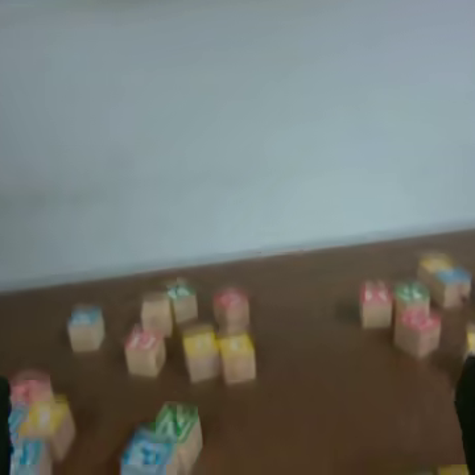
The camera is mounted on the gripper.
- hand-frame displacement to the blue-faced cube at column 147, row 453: left by 5.1 centimetres / down by 19.4 centimetres / forward by 13.1 centimetres
